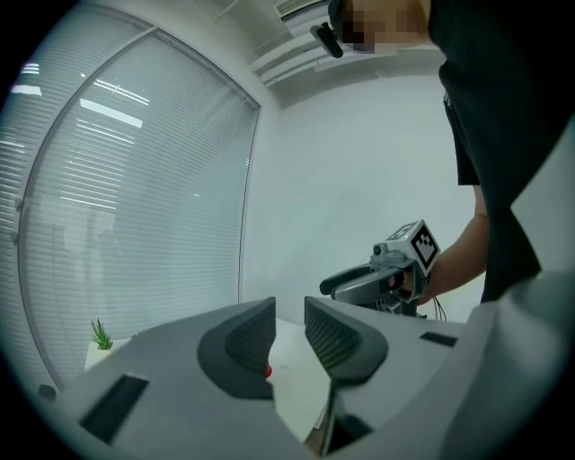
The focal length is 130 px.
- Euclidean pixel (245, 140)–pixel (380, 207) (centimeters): 100.9
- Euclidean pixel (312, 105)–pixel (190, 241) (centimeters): 154.3
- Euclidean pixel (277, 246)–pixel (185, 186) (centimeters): 69.5
